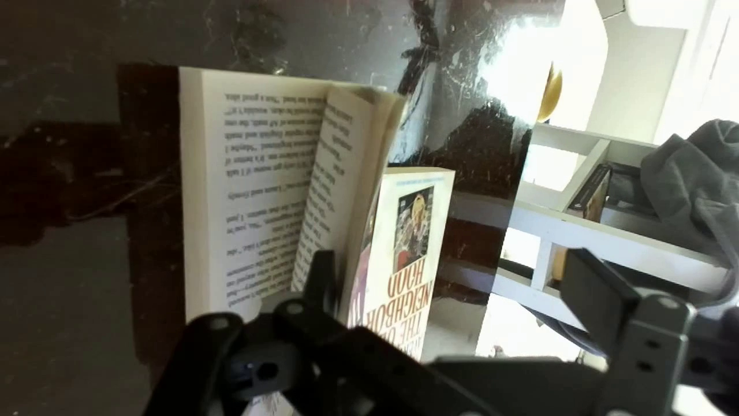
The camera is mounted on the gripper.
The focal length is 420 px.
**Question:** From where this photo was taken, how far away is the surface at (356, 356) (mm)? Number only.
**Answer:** 87

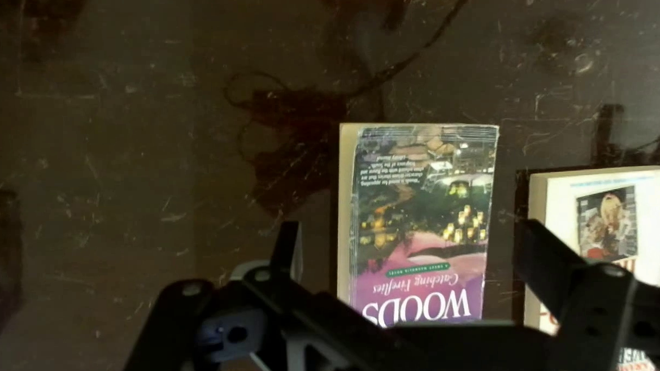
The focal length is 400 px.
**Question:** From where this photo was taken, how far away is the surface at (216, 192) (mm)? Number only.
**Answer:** 272

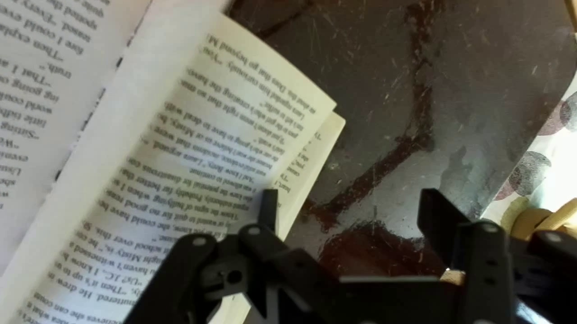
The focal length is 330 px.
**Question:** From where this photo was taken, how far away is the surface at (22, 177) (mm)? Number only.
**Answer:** 135

